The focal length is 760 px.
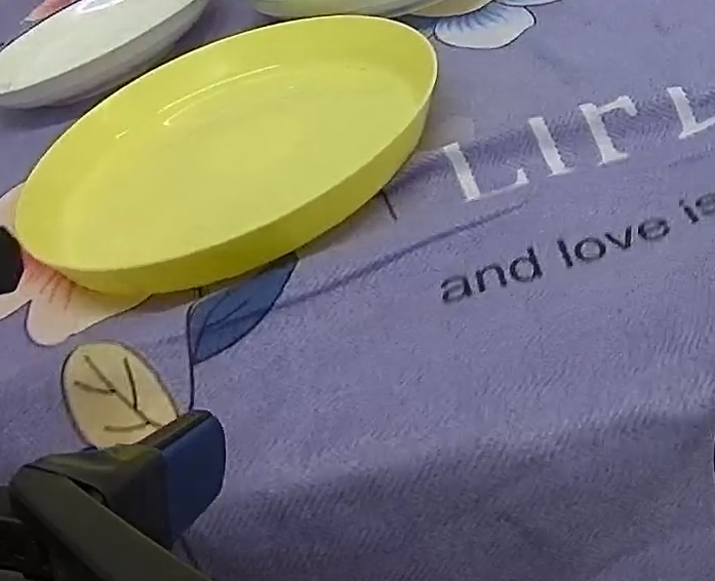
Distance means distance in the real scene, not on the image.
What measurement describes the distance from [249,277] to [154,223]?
0.226 ft

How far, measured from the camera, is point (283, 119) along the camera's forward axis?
1.044 ft

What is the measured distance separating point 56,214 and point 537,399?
0.722 feet

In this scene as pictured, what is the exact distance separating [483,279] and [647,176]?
6.3 centimetres

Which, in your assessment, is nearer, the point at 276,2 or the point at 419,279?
the point at 419,279

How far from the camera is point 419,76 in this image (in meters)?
0.288

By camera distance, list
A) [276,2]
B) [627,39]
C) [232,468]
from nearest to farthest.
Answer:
[232,468]
[627,39]
[276,2]

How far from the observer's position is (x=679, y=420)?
158 mm

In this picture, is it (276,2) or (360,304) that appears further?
(276,2)

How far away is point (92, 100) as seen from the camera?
418 mm

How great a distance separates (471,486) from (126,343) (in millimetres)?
109

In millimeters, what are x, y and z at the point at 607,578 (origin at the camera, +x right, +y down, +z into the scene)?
(56, 68, 163)

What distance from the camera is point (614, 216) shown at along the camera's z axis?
0.697 feet

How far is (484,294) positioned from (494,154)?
63 mm

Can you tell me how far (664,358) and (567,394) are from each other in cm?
2.5

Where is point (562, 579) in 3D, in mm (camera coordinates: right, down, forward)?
(46, 68, 165)

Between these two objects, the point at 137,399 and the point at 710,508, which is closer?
the point at 710,508

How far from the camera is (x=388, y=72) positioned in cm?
31.2

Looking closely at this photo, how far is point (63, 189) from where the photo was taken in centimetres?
31.7

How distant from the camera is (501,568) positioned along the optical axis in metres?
0.168

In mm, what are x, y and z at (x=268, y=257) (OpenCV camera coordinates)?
(-28, -10, 238)

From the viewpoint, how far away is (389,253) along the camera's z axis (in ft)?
0.748

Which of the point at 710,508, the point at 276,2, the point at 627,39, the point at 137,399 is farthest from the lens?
the point at 276,2
